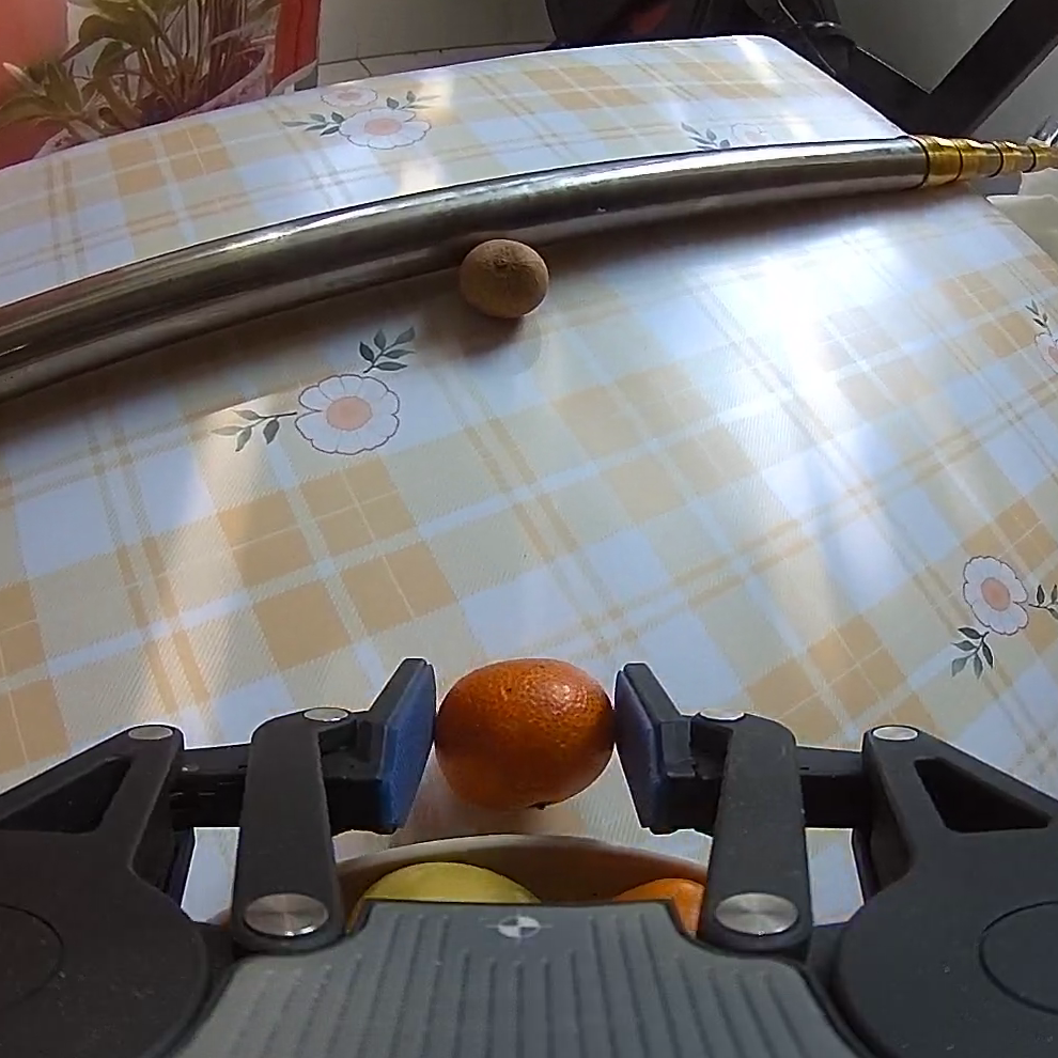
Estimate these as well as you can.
Input: Is the long metal pole at x=323, y=249 closer to the image's right edge than to its left edge?
Output: no
Input: In a y-up frame laid over the photo, is the y component of the offset vector from the round orange at x=526, y=732 toward the long metal pole at x=323, y=249 positive or negative?
Output: positive
Input: To guard the small brown fruit at x=501, y=279 against a sideways collision with the long metal pole at x=323, y=249, on which side of the small brown fruit at x=501, y=279 should a bumper go, left or right?
Output: left
